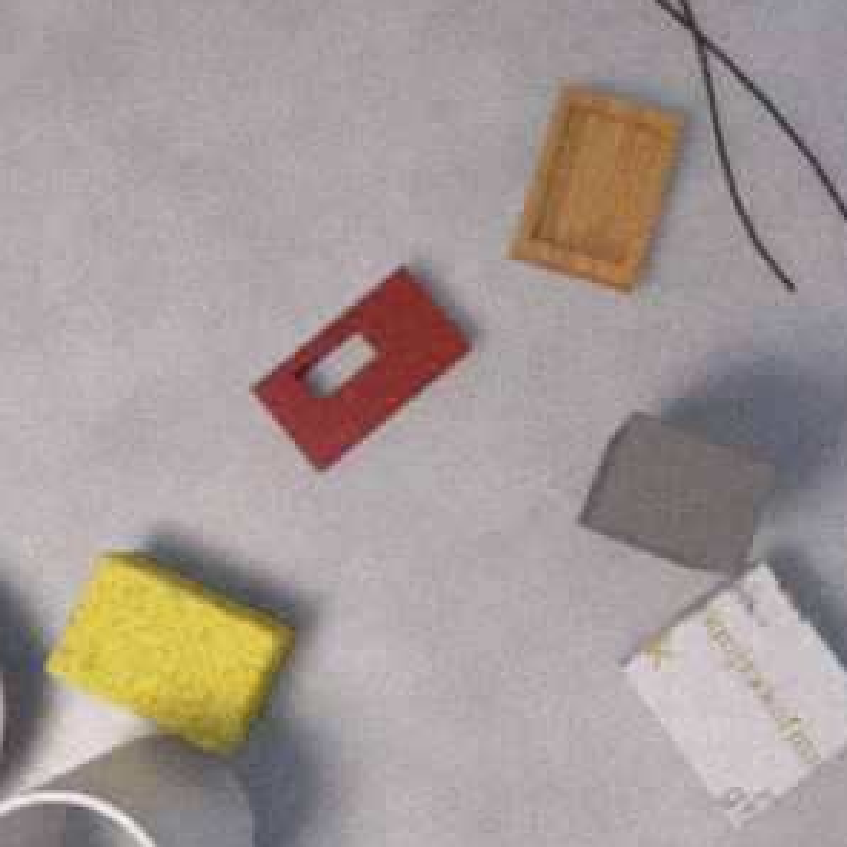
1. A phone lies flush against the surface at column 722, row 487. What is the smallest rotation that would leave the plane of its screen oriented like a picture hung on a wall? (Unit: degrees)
90
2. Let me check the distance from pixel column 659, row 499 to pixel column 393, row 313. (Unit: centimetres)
17.5
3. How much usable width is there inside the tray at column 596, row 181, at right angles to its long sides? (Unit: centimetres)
4.5
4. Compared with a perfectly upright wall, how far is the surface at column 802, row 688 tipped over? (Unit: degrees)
90
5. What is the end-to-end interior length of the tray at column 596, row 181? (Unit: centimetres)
7.0
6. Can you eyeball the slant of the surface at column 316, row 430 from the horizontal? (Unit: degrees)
0
